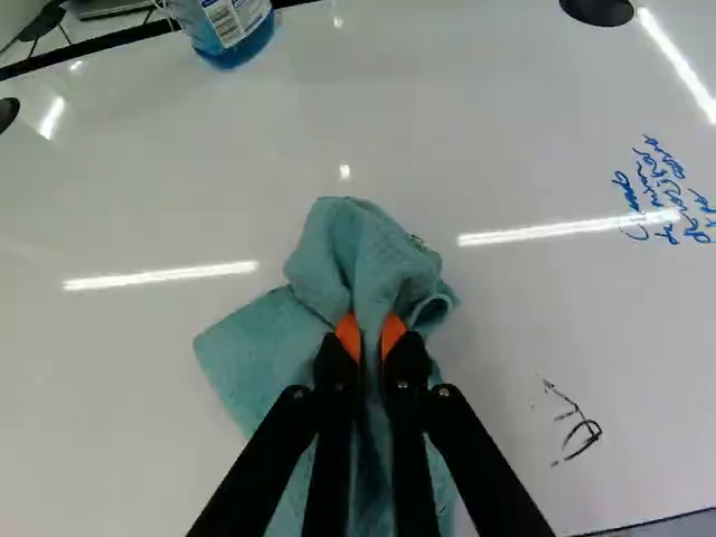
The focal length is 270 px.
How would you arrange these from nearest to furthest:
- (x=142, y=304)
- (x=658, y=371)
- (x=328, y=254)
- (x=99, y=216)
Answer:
(x=328, y=254), (x=658, y=371), (x=142, y=304), (x=99, y=216)

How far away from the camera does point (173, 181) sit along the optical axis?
0.276 meters

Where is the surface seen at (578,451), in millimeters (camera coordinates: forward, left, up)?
(175, -141, -116)

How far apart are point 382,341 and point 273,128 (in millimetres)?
273

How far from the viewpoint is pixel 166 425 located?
0.661 ft

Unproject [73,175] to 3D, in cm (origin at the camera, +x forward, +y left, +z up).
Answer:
(29.2, 33.6, 11.7)

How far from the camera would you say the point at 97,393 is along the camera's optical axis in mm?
213

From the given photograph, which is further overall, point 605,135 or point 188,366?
point 605,135

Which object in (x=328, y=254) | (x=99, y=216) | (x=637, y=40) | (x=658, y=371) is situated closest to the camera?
(x=328, y=254)

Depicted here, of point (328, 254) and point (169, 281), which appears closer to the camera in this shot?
point (328, 254)

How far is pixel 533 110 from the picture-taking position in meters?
0.269

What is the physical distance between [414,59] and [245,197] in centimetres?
25.0

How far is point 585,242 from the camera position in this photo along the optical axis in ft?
0.725

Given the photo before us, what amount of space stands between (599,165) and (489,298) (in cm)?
17.1

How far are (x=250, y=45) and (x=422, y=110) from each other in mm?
230

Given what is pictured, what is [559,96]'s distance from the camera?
0.892ft

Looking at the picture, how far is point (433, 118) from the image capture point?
0.276m

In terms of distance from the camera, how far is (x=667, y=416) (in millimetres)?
177

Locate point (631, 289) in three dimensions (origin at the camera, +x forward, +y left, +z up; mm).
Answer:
(206, -206, -9)

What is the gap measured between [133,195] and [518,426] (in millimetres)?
409

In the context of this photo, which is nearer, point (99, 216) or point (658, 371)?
point (658, 371)

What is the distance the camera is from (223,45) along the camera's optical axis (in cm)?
30.1

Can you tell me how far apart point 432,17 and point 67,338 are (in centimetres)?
52.6
